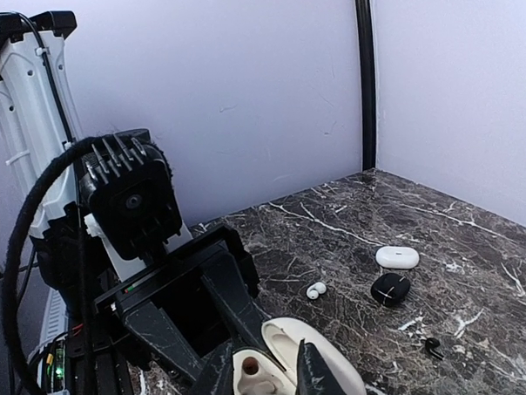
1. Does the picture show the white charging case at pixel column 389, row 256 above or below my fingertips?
The white charging case at pixel column 389, row 256 appears above the fingertips in the picture.
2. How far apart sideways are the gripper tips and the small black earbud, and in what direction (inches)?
Around 7.3 inches to the right.
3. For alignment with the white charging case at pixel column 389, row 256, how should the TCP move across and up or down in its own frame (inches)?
It's 7.2 inches to the right and 6.2 inches down.
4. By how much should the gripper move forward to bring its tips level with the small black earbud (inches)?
Something like 4.6 inches.
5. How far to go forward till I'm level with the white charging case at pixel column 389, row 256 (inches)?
It's 10.8 inches.
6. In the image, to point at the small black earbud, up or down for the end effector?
Head down to aim at the small black earbud.
